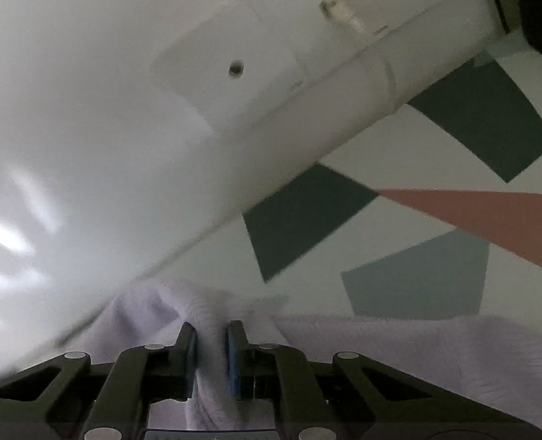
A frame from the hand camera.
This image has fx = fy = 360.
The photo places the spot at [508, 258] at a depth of 7.5 inches.
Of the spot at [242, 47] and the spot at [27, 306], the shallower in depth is the spot at [242, 47].
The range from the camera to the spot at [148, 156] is 11.4 inches.
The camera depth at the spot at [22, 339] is 15.0 inches.
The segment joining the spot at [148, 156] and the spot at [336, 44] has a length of 7.2 inches.
